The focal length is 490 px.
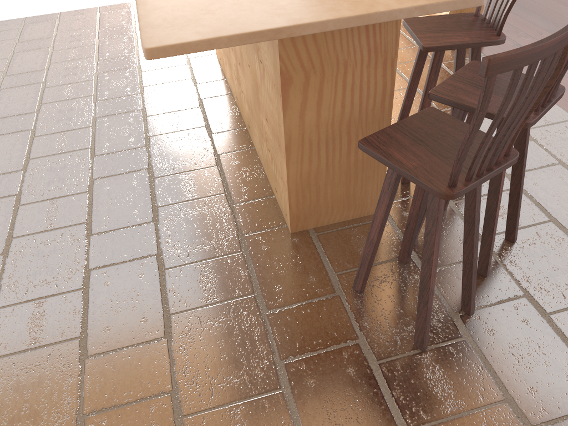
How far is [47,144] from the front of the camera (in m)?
3.52

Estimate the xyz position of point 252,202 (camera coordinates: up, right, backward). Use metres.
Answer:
(0.06, -0.19, -2.90)

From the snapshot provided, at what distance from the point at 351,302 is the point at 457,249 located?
0.65 m

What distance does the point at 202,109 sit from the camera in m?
3.77

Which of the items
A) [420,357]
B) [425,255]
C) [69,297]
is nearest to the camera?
[425,255]

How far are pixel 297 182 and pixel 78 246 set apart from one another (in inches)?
49.8

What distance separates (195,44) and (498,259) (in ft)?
5.89

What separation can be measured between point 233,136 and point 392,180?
71.9 inches

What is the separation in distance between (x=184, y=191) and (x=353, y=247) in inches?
43.8

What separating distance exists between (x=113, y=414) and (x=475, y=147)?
1.71m

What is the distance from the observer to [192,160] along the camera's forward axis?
3.26m

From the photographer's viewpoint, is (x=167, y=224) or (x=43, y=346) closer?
(x=43, y=346)

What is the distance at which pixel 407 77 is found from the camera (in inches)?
157

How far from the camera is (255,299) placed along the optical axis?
2353 millimetres

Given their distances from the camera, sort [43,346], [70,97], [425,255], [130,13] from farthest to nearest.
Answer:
[130,13], [70,97], [43,346], [425,255]

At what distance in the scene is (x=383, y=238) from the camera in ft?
8.57

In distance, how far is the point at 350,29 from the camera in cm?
203

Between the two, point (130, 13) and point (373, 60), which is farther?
point (130, 13)

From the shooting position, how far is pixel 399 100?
12.2 feet

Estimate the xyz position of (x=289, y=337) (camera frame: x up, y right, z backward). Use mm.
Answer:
(-553, 26, -2183)

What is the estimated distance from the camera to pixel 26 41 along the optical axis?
5050 millimetres

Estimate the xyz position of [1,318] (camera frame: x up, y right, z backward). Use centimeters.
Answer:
(-51, -135, -236)

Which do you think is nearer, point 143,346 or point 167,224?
point 143,346
